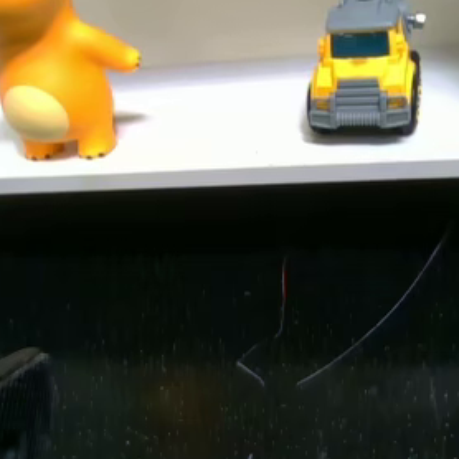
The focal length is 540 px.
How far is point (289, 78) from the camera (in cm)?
41.7
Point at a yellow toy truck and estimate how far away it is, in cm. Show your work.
Location: (365, 76)
Opposite edges: (319, 56), (417, 63)
Size in pixels = √((417 - 319)² + (63 - 56)²) = 98 px
True size ≈ 5.5 cm
Depth = focal length · true size / size in pixels = 540 · 5.5 / 98 = 30.3 cm
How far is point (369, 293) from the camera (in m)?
0.348
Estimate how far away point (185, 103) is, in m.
0.399
